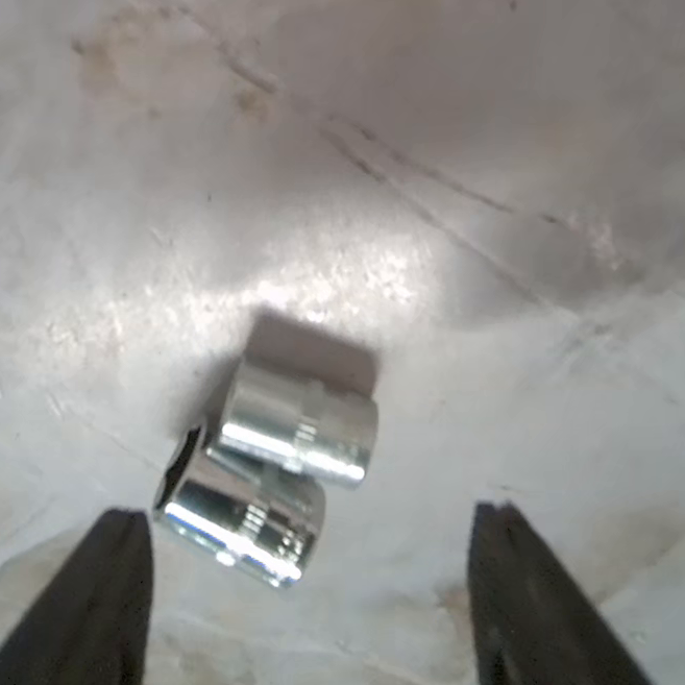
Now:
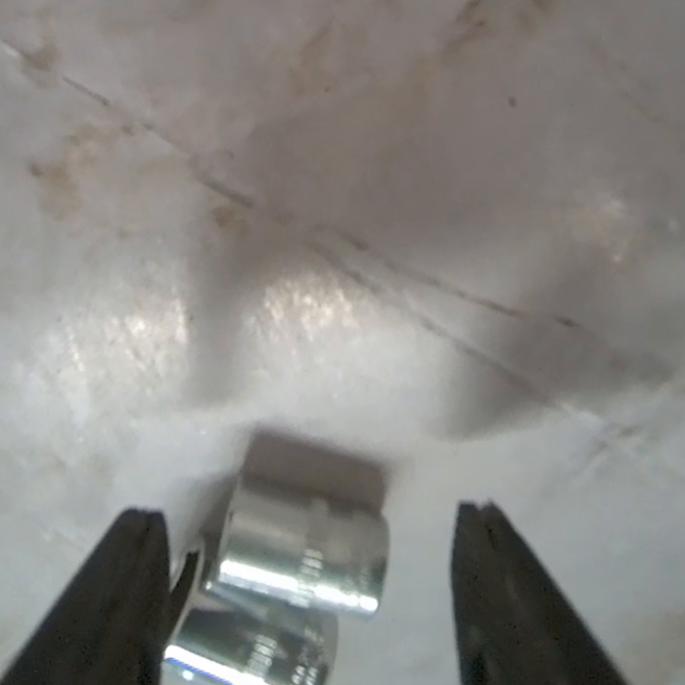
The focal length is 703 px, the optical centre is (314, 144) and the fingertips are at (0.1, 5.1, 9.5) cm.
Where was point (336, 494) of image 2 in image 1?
[332, 378]
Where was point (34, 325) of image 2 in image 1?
[65, 198]
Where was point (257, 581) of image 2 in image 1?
[255, 444]
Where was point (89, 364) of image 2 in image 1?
[111, 239]
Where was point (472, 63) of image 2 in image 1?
out of view
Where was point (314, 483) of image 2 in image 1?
[312, 366]
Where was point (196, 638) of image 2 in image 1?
[193, 499]
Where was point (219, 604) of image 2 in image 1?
[218, 474]
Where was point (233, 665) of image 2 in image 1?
[226, 526]
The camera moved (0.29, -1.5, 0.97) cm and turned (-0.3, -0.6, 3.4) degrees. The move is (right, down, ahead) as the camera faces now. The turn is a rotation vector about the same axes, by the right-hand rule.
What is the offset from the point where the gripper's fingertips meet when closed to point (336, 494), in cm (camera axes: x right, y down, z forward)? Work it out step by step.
In image 1: (332, 378)
Lens distortion: small
With the camera's turn undone = (332, 378) rotated by (0.3, 0.6, -3.4) degrees = (353, 372)
Parallax in y = 372 − 494 = -122 px
Pixels from centre = 372 − 144 = 228 px
Depth = (focal length × move down − pixels from centre × move ahead) ÷ parallax = (703 × (-1.5) − 228 × 0.97) ÷ (-122) = (-1054.5 − 221.16) ÷ (-122) = -1275.66 ÷ (-122) = 10.5 cm
Right of the camera ≈ 0.3 cm
Down from the camera ≈ 4.8 cm
Offset = (right, down, depth) − fingertips = (0.3, 4.8, 10.5) − (0.1, 5.1, 9.5) = (0.2, -0.3, 1.0) cm
Between the fingers? maybe
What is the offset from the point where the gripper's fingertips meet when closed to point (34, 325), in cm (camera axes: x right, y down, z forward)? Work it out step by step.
In image 1: (65, 198)
Lens distortion: small
With the camera's turn undone = (65, 198) rotated by (0.3, 0.6, -3.4) degrees = (77, 209)
Parallax in y = 209 − 325 = -116 px
Pixels from centre = 209 − 144 = 65 px
Depth = (focal length × move down − pixels from centre × move ahead) ÷ parallax = (703 × (-1.5) − 65 × 0.97) ÷ (-116) = (-1054.5 − 63.05) ÷ (-116) = -1117.55 ÷ (-116) = 9.6 cm
Right of the camera ≈ -3.8 cm
Down from the camera ≈ 2.3 cm
Offset = (right, down, depth) − fingertips = (-3.8, 2.3, 9.6) − (0.1, 5.1, 9.5) = (-3.9, -2.8, 0.1) cm
Between the fingers? no
